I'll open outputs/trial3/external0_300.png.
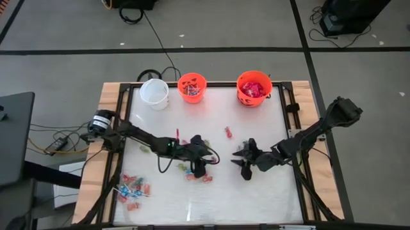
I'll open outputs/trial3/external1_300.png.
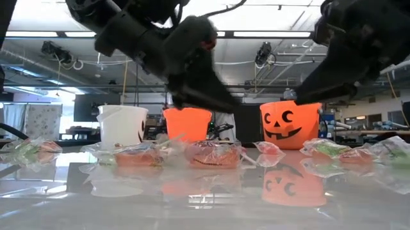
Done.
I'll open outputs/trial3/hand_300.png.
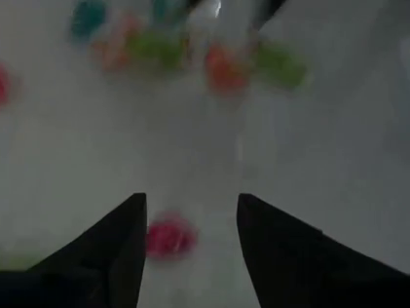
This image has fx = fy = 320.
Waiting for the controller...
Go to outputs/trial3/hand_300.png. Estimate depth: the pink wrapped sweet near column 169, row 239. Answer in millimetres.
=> Approx. 166mm.
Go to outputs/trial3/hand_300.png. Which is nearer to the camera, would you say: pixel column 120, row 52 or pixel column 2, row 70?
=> Pixel column 2, row 70.
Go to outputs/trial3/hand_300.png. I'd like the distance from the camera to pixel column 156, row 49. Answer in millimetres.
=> Approx. 234mm.
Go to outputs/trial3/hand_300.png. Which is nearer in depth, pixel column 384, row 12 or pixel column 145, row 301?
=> Pixel column 145, row 301.
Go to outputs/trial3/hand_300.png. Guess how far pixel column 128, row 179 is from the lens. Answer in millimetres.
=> Approx. 182mm.
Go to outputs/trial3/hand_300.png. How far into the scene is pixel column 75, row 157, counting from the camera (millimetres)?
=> Approx. 182mm.
